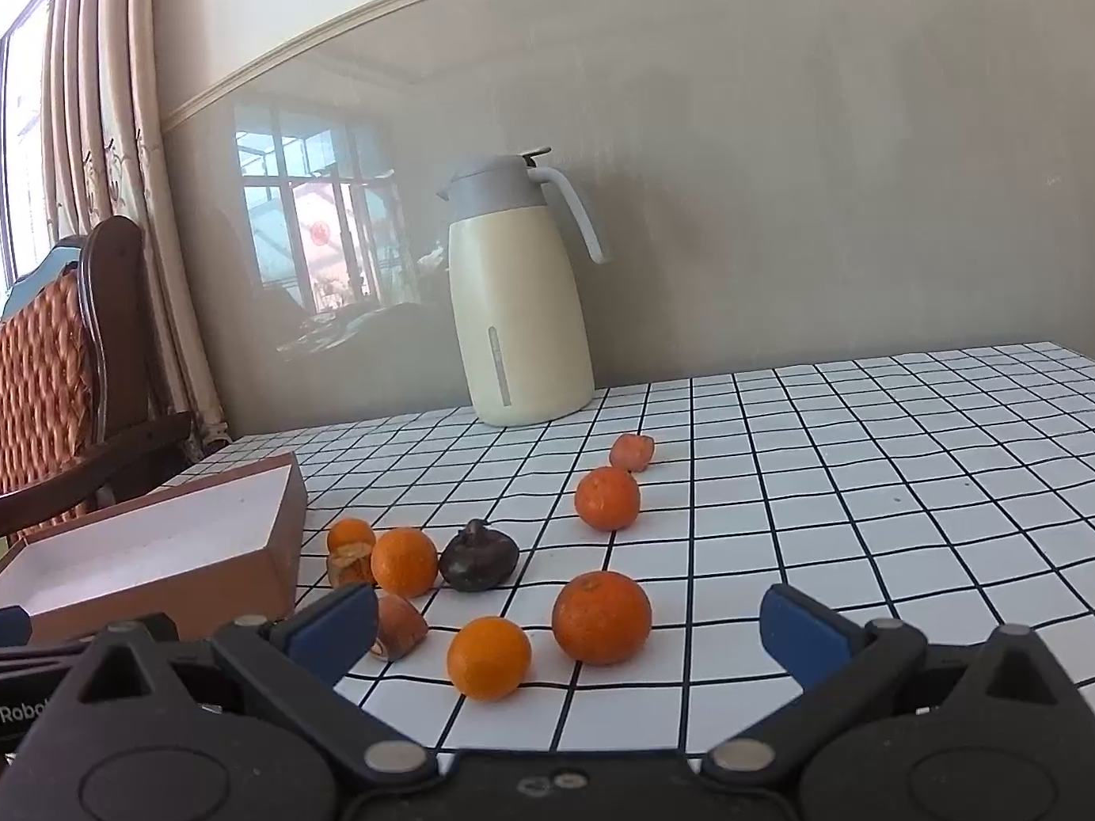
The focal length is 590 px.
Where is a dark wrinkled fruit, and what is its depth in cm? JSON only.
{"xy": [482, 555], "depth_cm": 31.1}
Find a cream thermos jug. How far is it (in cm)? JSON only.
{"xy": [513, 290], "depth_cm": 54.9}
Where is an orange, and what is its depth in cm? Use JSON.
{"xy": [491, 655], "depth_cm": 22.2}
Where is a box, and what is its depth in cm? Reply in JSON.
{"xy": [108, 576], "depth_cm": 38.8}
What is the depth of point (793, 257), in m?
0.608
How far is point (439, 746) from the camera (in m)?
0.206
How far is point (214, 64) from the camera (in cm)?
65.8
